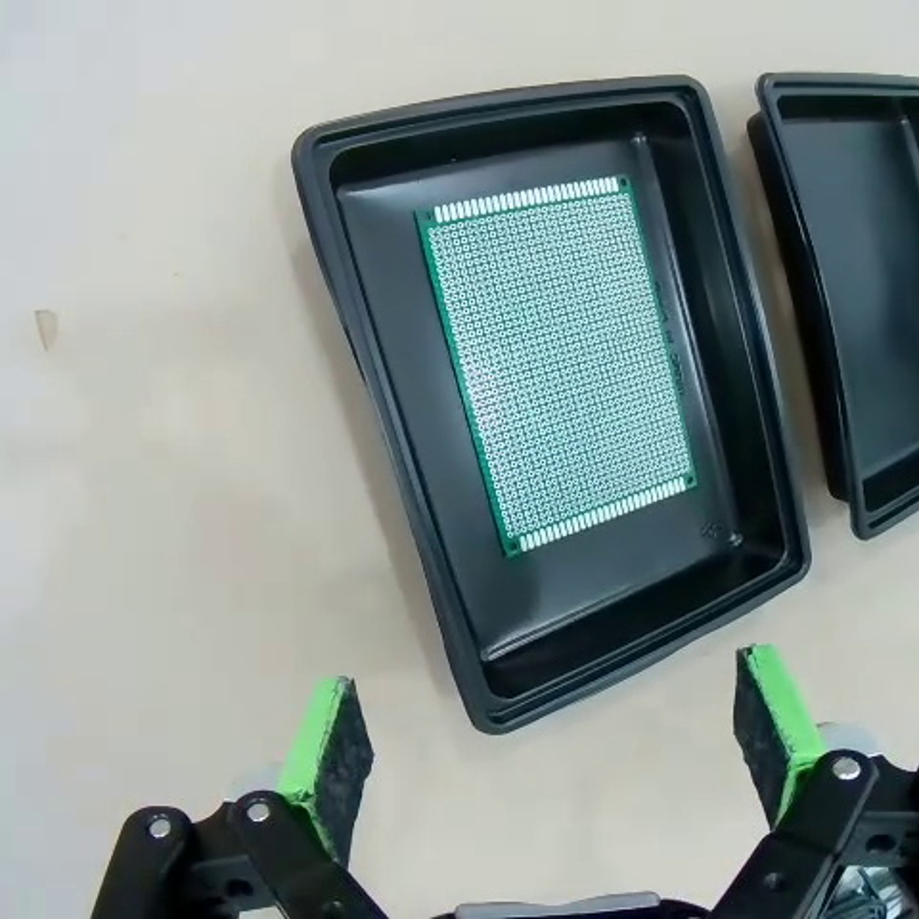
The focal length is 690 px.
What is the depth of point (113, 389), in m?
0.173
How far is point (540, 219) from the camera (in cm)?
22.0
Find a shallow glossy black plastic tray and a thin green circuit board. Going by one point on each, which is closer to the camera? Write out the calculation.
Shallow glossy black plastic tray: at (870, 182), depth ≈ 27.9 cm
Thin green circuit board: at (552, 316), depth ≈ 22.6 cm
Depths: 22.6 < 27.9
Answer: thin green circuit board
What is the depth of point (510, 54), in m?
0.209
